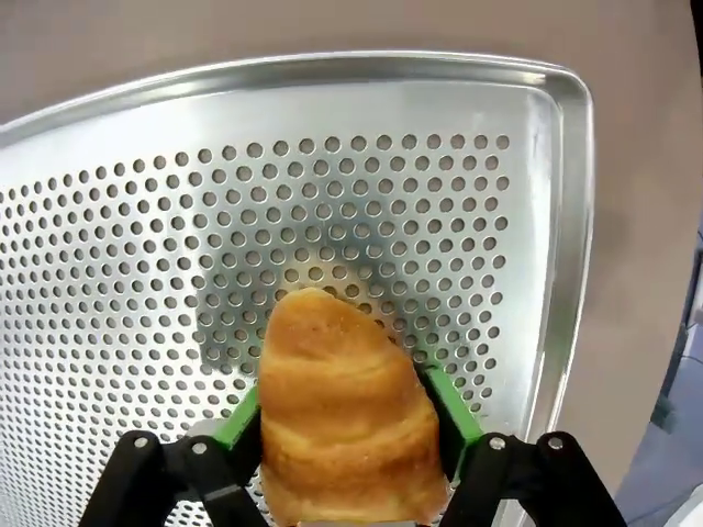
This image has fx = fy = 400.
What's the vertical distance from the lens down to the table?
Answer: The camera is at 5.0 inches.
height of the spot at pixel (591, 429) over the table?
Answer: It's 0.0 inches up.
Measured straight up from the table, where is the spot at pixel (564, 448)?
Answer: Its height is 2.5 inches.
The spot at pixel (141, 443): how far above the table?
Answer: It's 2.1 inches up.
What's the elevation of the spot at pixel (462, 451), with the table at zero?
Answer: It's 2.1 inches up.
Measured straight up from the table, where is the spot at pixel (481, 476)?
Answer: Its height is 2.7 inches.
